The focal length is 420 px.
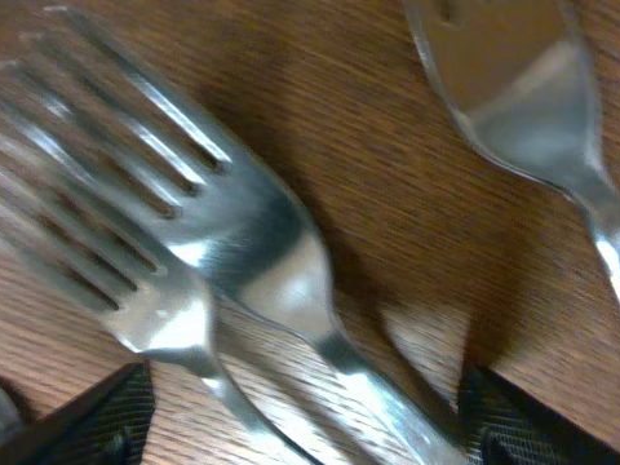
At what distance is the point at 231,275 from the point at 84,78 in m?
0.049

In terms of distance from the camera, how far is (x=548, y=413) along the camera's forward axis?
0.070 metres

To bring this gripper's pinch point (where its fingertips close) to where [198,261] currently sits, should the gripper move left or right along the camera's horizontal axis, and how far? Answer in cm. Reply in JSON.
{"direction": "left", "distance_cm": 2.2}

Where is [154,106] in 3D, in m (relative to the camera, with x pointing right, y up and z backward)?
(-0.031, 0.025, -0.082)

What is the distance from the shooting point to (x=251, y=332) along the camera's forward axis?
9.5 centimetres

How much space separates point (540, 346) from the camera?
0.097 metres

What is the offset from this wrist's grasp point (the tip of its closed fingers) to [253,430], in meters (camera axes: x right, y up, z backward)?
(-0.011, -0.014, -0.006)

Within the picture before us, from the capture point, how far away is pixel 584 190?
0.289 ft

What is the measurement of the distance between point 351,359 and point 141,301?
0.161 ft

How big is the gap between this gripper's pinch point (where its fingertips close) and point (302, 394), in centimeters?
0.6

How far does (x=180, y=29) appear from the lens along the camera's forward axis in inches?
3.13

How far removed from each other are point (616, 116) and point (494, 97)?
0.026 meters

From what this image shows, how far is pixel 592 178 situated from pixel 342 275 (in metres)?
0.055

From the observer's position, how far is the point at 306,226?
0.288 ft

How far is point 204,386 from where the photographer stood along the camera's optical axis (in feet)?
0.323

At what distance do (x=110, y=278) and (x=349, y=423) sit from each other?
2.57 inches

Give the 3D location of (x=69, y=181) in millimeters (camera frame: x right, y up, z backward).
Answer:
(-50, 11, -86)

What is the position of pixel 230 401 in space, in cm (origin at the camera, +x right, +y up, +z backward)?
(-1.9, -4.0, -9.9)

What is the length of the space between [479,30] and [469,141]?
0.069 ft

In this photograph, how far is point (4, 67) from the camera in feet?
0.264

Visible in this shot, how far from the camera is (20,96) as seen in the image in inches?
3.22
